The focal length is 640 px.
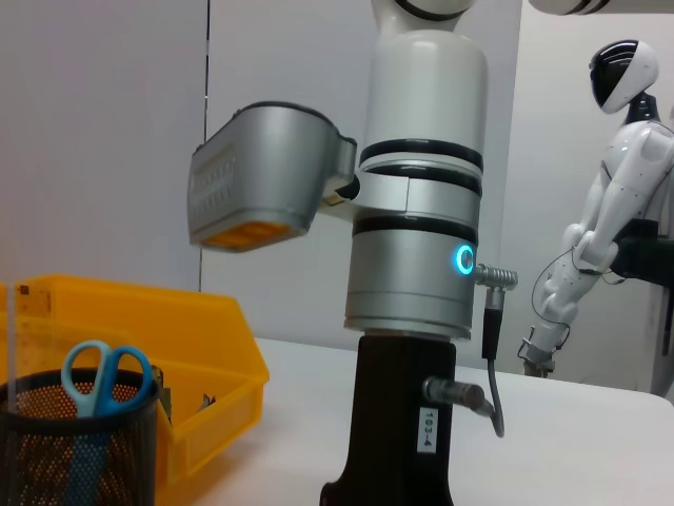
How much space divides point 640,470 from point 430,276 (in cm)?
32.4

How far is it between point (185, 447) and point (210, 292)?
0.506 m

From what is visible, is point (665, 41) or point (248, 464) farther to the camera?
point (665, 41)

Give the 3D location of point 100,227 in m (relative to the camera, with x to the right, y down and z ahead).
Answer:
(-0.244, -0.030, 0.687)

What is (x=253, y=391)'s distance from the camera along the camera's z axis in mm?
484

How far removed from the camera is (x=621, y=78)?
1.863 metres

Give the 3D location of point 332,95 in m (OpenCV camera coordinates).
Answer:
(0.003, -0.202, 0.812)

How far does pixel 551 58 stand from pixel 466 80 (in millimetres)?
2210

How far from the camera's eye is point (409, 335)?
31.4cm

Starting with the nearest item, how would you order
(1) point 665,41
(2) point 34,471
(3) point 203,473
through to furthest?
(2) point 34,471 < (3) point 203,473 < (1) point 665,41

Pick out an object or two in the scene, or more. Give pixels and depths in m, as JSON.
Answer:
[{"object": "blue-handled scissors", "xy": [100, 386], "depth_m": 0.341}]

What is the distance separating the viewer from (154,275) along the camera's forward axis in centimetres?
79.3

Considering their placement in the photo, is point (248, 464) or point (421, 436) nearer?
point (421, 436)

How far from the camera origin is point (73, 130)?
0.633 m

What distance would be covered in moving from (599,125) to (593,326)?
0.736m

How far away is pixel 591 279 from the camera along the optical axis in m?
1.863

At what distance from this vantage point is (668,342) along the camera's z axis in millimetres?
1827

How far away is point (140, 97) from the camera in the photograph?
73.4 cm
